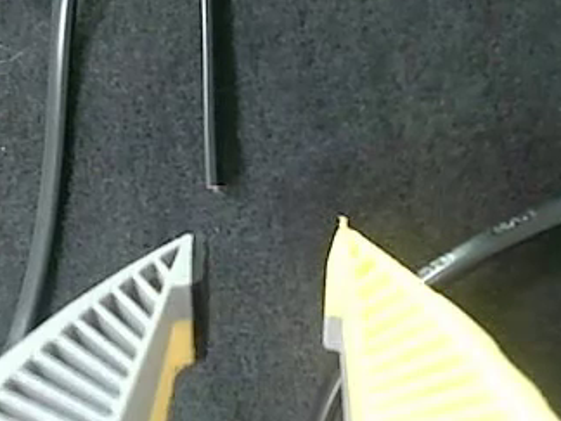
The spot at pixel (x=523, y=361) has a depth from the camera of 14 centimeters.
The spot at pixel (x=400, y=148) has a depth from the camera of 14 centimeters.
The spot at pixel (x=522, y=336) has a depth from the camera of 14 centimeters.
